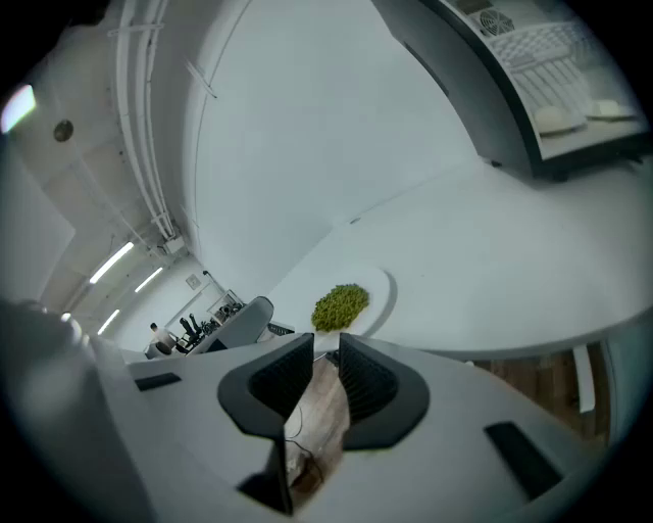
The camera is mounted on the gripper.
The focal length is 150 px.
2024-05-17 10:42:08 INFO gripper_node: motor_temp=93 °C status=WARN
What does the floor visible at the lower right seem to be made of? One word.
Wood
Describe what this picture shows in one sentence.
A fisheye wrist-camera view of a black two-finger gripper facing a white table with a clump of green stuff on a white plate and a grey glass-fronted appliance nearby.
Depth estimate for pixel (230,148), please. [m]
0.866 metres
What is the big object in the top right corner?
It's a grey box-shaped appliance with a clear front, a rack and some pale dishes inside.
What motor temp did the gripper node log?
93 °C
What distance separates pixel (221,206) from the camera? [m]
1.370 metres
Looking at this photo, is pixel (451,156) or pixel (362,199) farther from where the picture was taken?
Pixel (362,199)
Is the separation between the plate at pixel (352,303) and the camera under 0.12 metres? Yes or no?
No
